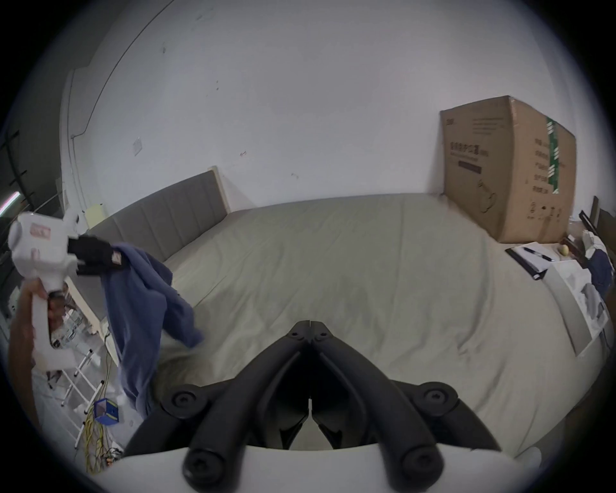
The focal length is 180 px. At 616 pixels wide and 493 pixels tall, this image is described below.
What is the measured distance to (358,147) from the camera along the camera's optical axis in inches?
36.10

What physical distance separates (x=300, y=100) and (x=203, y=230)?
100.1cm

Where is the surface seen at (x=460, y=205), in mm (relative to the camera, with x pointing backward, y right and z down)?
(-689, 761, -208)

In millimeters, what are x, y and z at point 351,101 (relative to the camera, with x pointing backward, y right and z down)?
(-781, 241, -803)

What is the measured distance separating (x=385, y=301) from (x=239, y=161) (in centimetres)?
122.7

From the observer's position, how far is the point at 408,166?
0.889m

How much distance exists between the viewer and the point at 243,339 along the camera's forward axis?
13.07 inches

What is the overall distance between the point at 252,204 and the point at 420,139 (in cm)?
119.0

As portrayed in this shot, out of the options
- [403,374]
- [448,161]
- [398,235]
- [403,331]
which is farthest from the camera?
[448,161]

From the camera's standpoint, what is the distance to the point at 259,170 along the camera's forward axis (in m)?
1.134

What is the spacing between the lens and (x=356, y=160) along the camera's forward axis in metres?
0.958

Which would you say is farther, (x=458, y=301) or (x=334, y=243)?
(x=334, y=243)

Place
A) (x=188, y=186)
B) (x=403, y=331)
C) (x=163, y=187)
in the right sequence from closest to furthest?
(x=403, y=331), (x=188, y=186), (x=163, y=187)

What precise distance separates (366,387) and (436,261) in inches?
19.24

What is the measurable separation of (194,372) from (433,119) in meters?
1.409

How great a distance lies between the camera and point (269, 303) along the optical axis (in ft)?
1.351

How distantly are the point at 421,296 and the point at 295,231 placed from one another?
1.716 ft

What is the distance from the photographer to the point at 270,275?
51.0 cm

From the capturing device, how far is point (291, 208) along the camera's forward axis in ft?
3.349

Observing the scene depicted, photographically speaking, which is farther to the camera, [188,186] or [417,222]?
[188,186]

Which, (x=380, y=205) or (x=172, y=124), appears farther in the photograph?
(x=172, y=124)

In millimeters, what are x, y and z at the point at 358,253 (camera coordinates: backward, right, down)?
(-522, 149, 20)

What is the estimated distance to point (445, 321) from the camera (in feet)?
0.872
